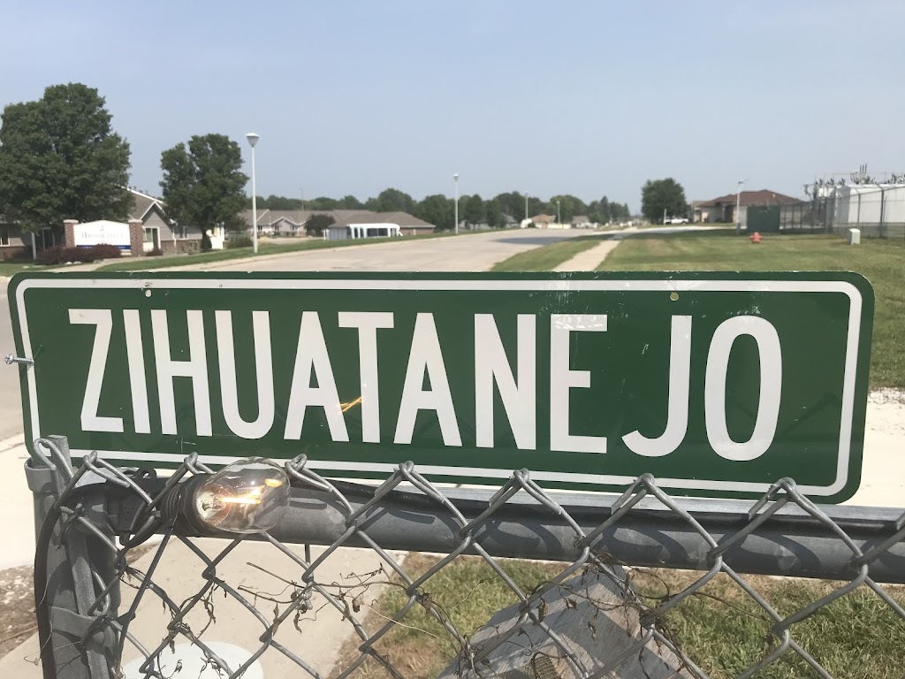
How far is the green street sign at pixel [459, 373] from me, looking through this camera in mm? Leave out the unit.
799
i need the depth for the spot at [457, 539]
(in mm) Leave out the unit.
794
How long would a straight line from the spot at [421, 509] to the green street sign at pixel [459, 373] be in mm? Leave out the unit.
101
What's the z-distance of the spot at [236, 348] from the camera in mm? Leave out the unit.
808
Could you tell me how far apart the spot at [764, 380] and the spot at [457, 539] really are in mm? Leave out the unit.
245
